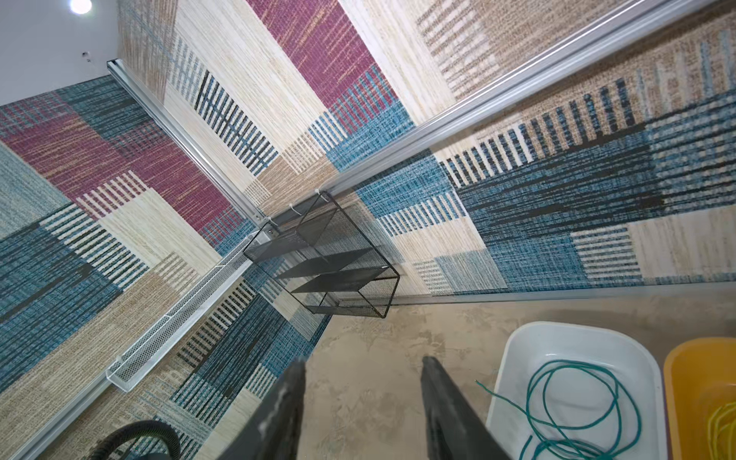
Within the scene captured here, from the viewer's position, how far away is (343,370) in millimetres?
700

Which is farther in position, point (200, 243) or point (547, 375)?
point (200, 243)

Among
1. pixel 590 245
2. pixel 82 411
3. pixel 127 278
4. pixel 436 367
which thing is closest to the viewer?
pixel 436 367

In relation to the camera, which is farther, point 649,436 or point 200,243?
point 200,243

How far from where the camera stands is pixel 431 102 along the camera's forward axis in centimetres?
41.1

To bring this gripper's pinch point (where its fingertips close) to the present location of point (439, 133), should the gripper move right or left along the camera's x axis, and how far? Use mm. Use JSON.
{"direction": "right", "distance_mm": 112}

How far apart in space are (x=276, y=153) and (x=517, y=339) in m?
0.621

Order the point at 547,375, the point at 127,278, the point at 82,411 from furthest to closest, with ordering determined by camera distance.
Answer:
1. the point at 127,278
2. the point at 82,411
3. the point at 547,375

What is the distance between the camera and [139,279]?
66.2 cm

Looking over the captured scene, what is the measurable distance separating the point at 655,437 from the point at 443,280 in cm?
40.2

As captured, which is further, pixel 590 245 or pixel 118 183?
pixel 118 183

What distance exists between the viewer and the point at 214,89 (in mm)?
596

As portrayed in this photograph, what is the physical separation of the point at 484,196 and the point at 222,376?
2.677 feet

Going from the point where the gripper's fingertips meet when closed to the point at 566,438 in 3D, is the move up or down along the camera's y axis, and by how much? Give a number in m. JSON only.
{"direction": "down", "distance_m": 0.206}

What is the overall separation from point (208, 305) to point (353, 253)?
0.414 meters

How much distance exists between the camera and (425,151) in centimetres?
47.2

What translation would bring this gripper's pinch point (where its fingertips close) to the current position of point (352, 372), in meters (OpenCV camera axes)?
(-0.030, 0.303, 0.579)

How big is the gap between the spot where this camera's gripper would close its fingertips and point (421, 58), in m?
0.405

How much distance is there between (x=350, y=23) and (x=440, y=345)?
588mm

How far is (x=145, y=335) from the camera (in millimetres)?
615

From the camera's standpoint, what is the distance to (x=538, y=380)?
39.1 cm

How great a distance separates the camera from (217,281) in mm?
708

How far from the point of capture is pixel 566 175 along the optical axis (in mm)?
394

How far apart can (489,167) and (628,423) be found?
359 millimetres

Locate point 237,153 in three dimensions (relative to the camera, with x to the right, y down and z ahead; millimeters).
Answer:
(-350, -191, 716)

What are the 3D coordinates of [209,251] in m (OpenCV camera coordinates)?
(-0.468, 0.069, 0.784)

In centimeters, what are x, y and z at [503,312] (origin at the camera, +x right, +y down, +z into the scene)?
(28.4, 16.4, 52.8)
